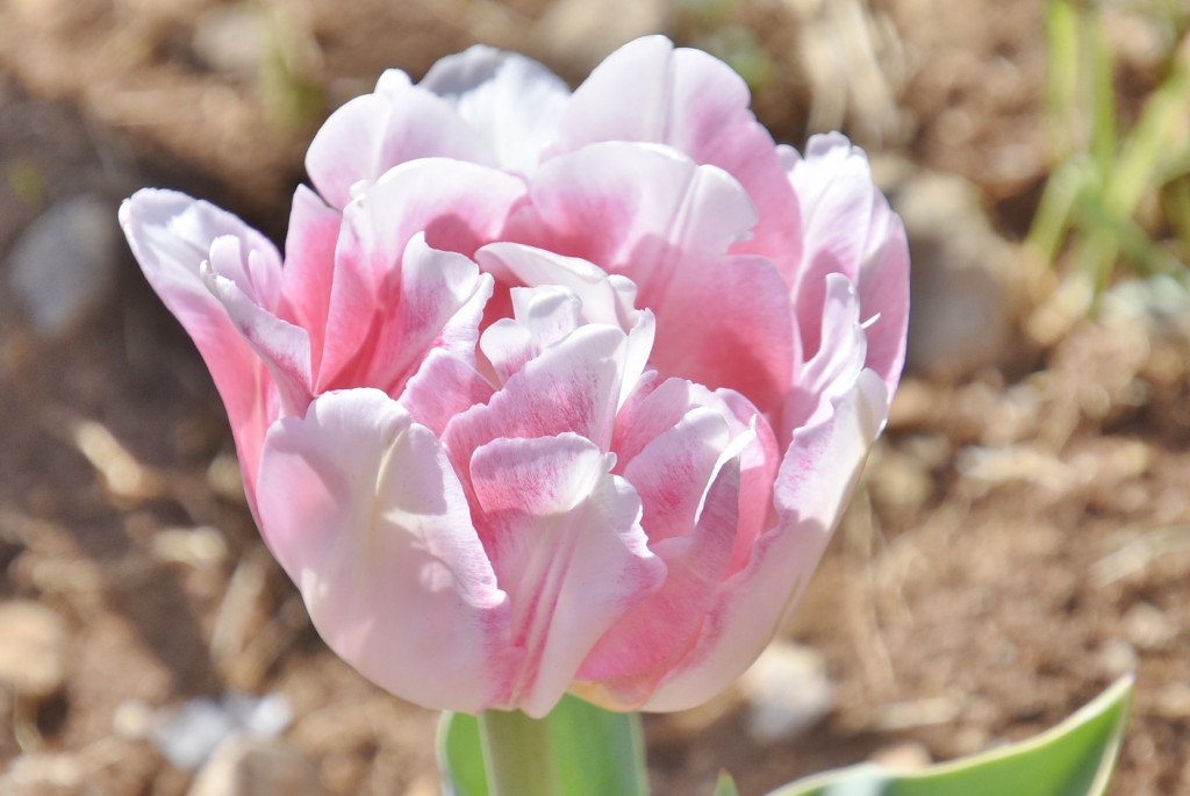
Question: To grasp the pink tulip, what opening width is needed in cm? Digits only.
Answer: 7.5

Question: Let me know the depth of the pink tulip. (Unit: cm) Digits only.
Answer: 22.7

